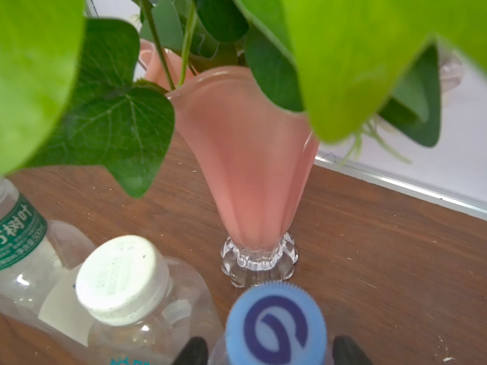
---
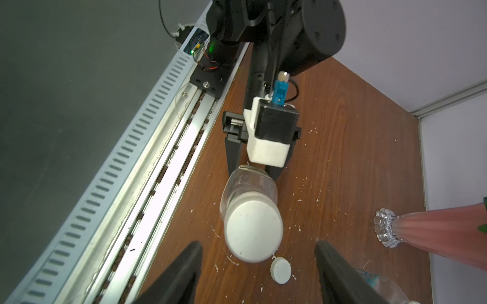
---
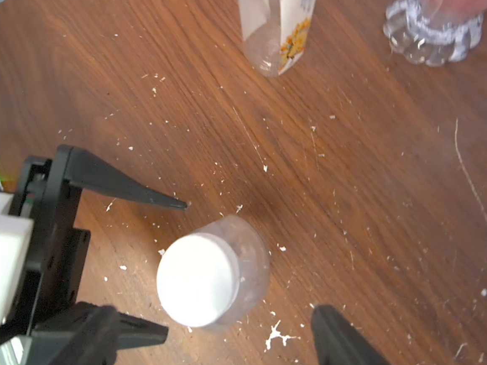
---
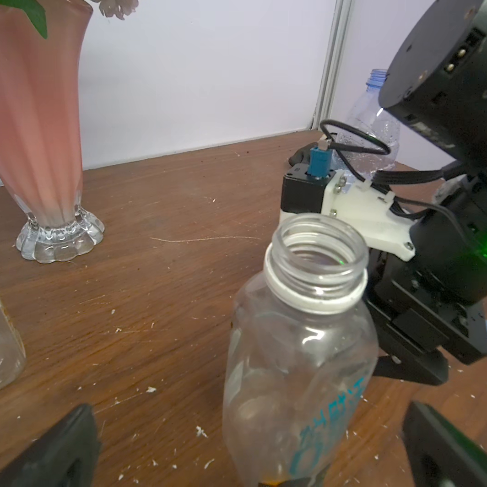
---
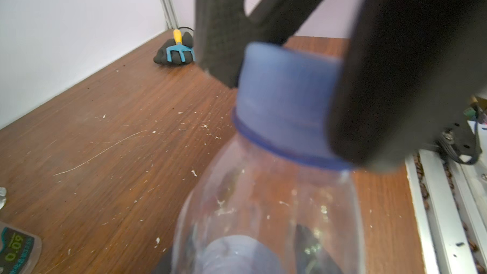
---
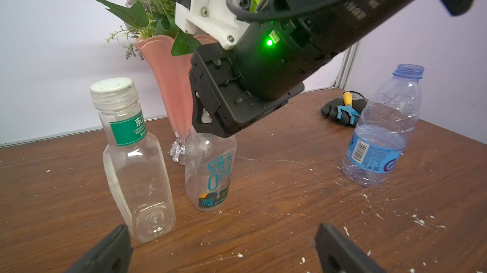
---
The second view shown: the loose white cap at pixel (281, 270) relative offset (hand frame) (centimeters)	6 to the right, 26 down, 14 forward
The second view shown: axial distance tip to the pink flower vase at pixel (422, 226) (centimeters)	19
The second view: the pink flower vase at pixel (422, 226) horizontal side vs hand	right
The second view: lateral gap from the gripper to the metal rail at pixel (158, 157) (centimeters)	17 to the left
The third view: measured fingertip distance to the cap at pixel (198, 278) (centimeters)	4
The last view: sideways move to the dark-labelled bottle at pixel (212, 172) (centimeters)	1 to the left
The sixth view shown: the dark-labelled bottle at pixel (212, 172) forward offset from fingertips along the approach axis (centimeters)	15
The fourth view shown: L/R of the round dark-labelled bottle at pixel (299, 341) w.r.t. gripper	right
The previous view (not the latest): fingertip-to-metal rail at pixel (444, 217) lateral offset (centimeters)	22 to the right
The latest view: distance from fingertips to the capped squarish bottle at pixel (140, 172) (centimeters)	15
